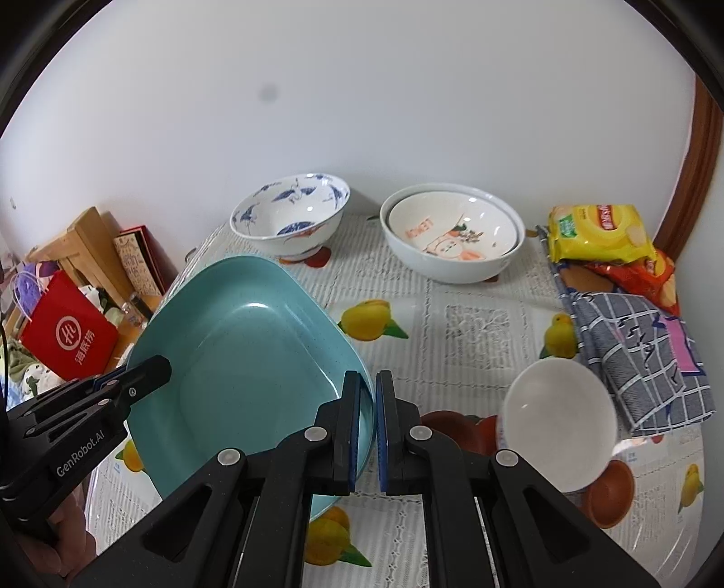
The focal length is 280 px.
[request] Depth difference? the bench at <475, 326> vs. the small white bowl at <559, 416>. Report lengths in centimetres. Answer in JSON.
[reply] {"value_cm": 9.1}
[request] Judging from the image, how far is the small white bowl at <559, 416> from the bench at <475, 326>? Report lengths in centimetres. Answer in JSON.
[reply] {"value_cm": 14.3}
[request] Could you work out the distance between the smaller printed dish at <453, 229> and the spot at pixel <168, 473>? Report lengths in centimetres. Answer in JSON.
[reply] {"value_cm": 44.6}
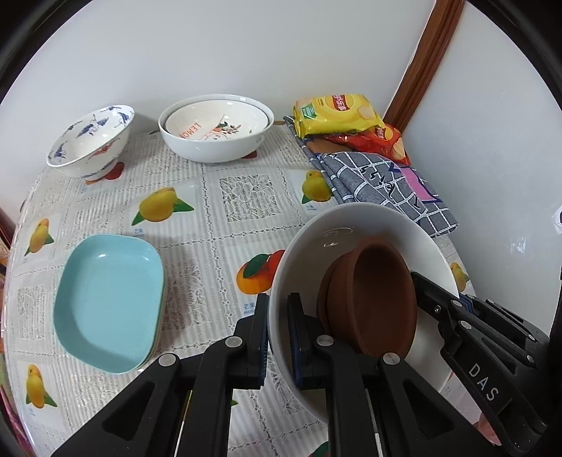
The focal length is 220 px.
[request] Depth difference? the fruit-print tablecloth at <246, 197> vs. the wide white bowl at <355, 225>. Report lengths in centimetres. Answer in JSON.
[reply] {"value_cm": 18.1}
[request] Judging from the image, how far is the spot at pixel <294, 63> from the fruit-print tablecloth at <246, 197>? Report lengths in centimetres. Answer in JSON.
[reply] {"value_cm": 33.6}
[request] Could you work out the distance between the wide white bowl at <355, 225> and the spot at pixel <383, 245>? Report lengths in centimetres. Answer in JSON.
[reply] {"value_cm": 2.1}
